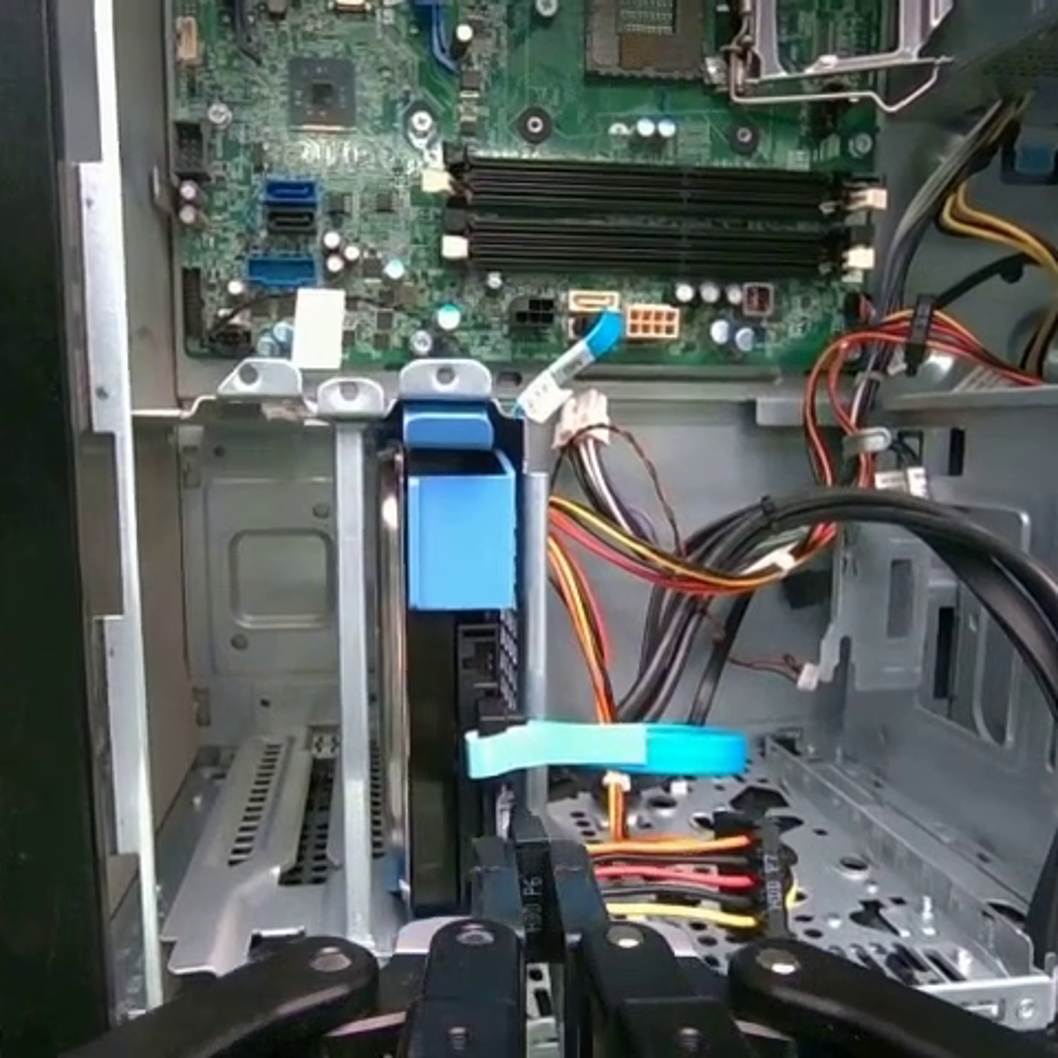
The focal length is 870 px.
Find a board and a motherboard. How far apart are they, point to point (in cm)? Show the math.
Board: pixel (296, 89), depth: about 28.9 cm
Motherboard: pixel (497, 170), depth: about 29.3 cm
Difference in the image plane: about 7.2 cm
Depth difference = 29.3 - 28.9 = 0.4 cm
Distance = sqrt(difference in the image plane^2 + depth difference^2) = sqrt(7.2^2 + 0.4^2) = 7.2 cm
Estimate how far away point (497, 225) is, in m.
0.29
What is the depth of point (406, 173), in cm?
29.6
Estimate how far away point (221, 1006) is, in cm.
9.3
